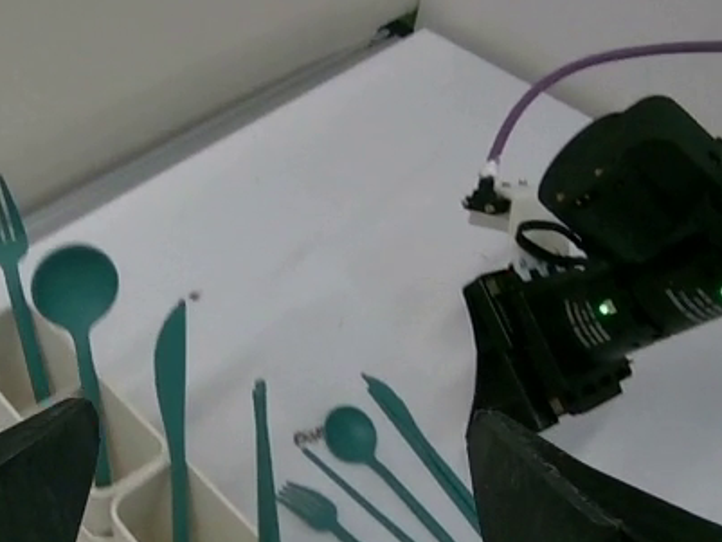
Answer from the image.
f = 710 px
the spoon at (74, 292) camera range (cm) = 34
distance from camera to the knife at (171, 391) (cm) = 31
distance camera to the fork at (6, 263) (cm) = 36
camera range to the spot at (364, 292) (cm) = 65
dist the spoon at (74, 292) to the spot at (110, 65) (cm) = 39
